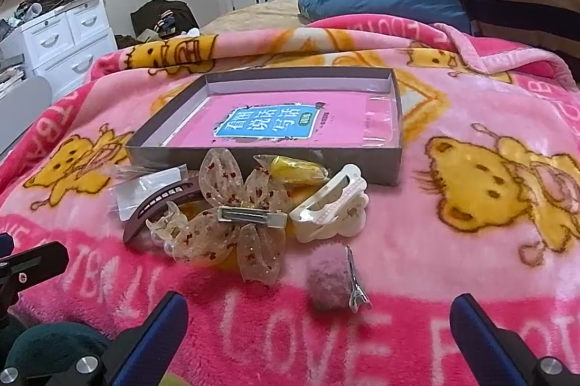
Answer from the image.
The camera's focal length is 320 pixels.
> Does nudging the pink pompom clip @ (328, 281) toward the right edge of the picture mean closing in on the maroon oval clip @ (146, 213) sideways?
No
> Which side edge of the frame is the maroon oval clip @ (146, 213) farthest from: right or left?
Right
